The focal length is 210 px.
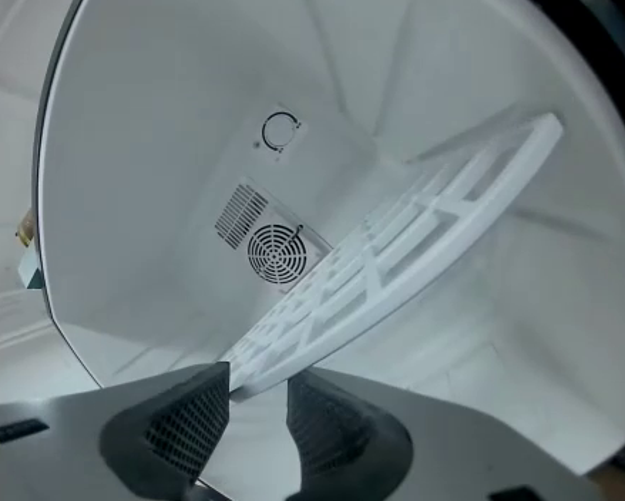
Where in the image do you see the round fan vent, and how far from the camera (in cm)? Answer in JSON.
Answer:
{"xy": [276, 248], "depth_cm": 26.0}

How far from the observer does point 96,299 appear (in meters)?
0.177

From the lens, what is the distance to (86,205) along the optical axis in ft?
0.373

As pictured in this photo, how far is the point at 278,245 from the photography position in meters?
0.260

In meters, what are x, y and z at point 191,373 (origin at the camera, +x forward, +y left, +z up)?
(0.077, 0.051, -0.056)

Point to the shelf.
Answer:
[410,227]

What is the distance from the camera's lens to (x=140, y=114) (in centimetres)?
11.1

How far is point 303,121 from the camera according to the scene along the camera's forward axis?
0.217 m

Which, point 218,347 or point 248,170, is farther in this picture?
point 218,347

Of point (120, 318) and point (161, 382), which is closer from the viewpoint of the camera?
point (161, 382)

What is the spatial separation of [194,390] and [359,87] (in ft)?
0.582

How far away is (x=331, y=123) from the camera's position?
210 millimetres

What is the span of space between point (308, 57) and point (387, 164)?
0.130m

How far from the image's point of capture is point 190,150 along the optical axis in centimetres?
18.7

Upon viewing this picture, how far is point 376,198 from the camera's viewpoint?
0.226 meters

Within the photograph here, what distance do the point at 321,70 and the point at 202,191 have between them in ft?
0.680

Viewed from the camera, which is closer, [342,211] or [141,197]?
[141,197]

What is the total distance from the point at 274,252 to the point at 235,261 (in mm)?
65

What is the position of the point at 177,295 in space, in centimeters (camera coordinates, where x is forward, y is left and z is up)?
(29.7, 21.5, -7.3)
